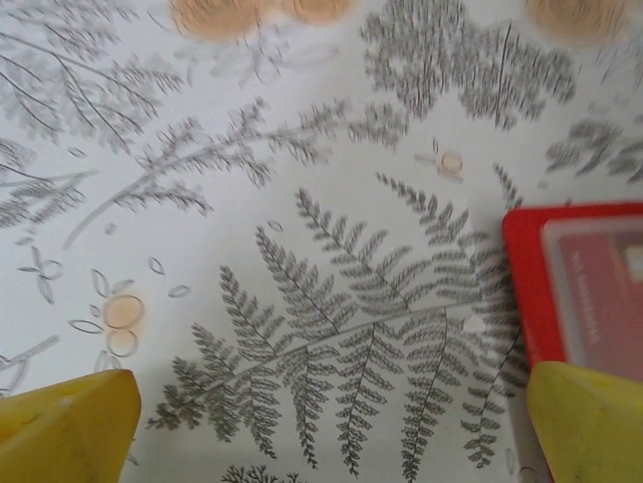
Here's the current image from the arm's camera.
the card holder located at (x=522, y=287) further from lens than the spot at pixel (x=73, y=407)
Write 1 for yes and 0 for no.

1

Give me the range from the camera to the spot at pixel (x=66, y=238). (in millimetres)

136 mm

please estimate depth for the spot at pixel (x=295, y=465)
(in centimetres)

11.9 cm

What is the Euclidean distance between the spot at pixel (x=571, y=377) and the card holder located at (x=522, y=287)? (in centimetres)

4.9 cm

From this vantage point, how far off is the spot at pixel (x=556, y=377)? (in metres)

0.083 m

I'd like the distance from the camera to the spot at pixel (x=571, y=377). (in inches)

3.1 in

